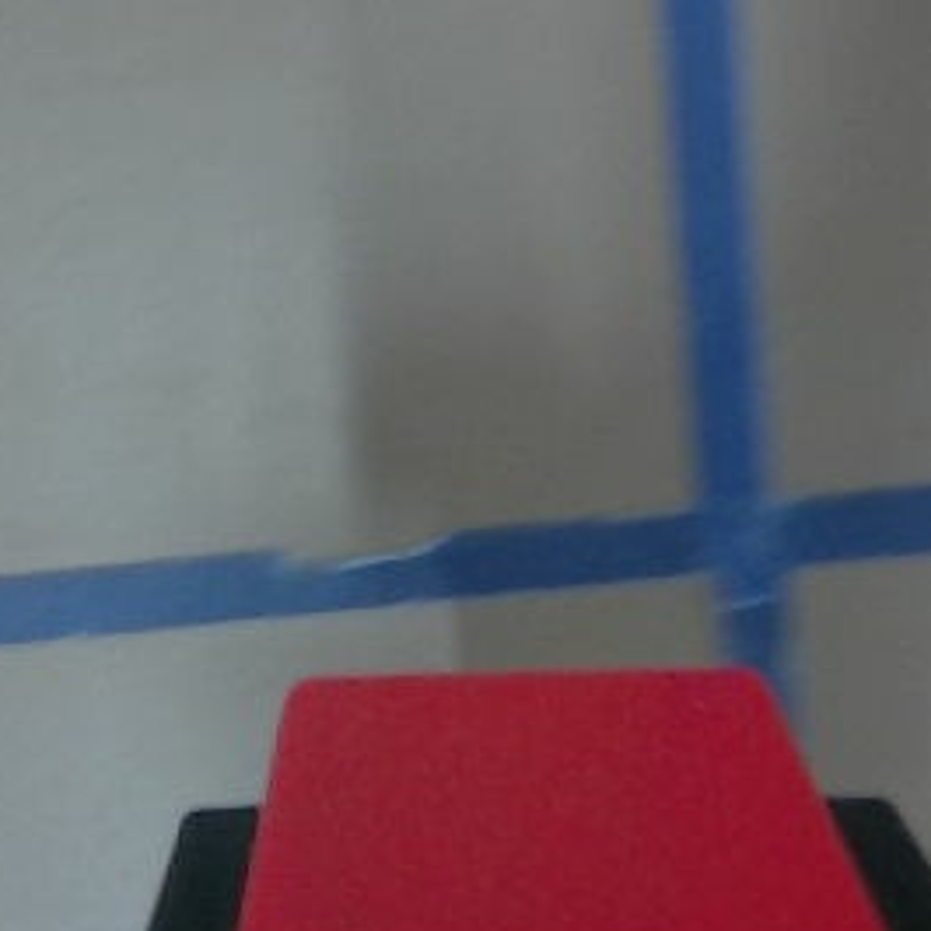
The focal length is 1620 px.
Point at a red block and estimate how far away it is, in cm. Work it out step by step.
Position in the image: (554, 908)
Edges: (243, 908), (869, 908)
Size in pixels = 869 - 243 = 626 px
Real size ≈ 5.1 cm
Distance from the camera = focal length * real size / size in pixels = 1620 * 5.1 / 626 = 13.2 cm
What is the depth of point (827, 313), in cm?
23.3
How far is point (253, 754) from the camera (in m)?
0.246
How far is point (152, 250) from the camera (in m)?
0.235
